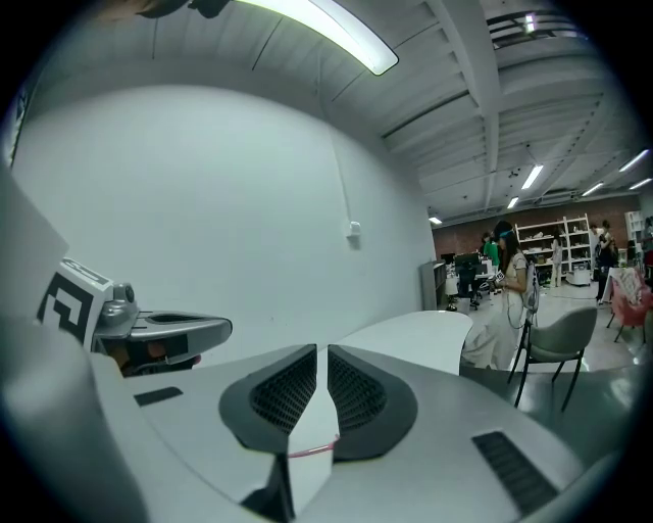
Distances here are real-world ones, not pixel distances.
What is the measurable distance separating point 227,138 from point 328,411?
1.06 m

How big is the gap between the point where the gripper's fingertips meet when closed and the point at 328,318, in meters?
0.65

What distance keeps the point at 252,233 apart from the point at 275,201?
7.08 inches

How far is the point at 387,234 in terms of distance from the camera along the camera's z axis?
1.14 m

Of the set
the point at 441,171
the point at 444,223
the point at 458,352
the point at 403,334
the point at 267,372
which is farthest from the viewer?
the point at 444,223

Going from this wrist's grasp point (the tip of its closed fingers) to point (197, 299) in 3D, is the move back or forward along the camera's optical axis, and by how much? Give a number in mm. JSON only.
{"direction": "forward", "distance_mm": 312}

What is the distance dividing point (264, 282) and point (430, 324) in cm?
86.5

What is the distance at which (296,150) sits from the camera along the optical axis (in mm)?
700

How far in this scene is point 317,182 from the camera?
766mm

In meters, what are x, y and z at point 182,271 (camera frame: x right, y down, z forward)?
(-0.457, 0.008, 0.397)

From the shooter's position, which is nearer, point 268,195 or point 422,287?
point 268,195

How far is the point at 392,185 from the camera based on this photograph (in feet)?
4.36

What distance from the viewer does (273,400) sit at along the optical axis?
6.5 centimetres

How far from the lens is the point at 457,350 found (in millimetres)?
444

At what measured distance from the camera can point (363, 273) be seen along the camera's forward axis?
3.016 feet

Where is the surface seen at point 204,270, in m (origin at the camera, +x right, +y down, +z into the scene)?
(-0.397, 0.005, 0.442)

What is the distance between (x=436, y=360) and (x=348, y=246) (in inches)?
26.57

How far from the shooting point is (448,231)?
4.46 meters

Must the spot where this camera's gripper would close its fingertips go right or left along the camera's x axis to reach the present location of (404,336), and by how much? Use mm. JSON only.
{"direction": "right", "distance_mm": 403}

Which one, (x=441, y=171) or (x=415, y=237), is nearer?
(x=415, y=237)

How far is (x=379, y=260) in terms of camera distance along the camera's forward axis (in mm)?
1032

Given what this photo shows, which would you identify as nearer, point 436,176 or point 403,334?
point 403,334

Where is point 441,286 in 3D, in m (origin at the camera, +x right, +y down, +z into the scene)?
(1.414, 0.215, 1.591)

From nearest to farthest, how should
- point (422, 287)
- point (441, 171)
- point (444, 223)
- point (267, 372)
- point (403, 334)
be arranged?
point (267, 372)
point (403, 334)
point (422, 287)
point (441, 171)
point (444, 223)

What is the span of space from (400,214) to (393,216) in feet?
0.59

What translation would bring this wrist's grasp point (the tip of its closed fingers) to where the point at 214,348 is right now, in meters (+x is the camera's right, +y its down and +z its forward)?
(-0.362, 0.219, 0.320)

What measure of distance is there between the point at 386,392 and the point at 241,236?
603mm
